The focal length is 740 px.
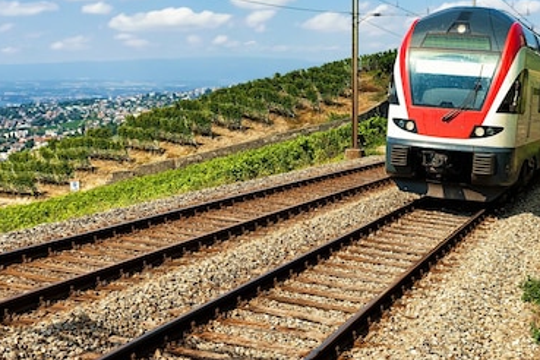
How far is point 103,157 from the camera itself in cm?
3983

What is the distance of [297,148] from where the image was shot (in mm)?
28009

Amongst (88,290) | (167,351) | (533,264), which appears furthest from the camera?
(533,264)

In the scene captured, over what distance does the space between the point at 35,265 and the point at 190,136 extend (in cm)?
3024

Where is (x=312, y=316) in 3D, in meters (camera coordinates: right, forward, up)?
(0.45, 7.90, -1.43)

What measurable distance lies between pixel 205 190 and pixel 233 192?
2.93 feet

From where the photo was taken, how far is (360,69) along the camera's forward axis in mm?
53821

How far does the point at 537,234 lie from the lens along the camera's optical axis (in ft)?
41.1

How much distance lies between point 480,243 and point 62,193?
28.1 meters

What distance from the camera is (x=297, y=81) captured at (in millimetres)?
49041

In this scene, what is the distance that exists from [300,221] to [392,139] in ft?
7.34

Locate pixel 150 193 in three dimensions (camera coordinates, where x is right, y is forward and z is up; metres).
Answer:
(-3.77, 23.55, -0.43)

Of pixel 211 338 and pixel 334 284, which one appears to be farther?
pixel 334 284

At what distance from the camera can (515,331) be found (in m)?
7.76

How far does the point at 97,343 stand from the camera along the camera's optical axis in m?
7.01

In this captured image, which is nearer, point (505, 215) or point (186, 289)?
point (186, 289)

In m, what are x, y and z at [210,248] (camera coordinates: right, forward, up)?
(-0.89, 11.18, -1.01)

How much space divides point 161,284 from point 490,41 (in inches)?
297

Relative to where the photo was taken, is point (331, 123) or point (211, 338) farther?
point (331, 123)

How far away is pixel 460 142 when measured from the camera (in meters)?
12.8

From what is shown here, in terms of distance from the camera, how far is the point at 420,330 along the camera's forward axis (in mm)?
7631

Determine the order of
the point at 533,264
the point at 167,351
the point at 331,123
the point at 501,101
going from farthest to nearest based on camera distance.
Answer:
the point at 331,123 > the point at 501,101 > the point at 533,264 > the point at 167,351

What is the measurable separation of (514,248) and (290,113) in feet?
107
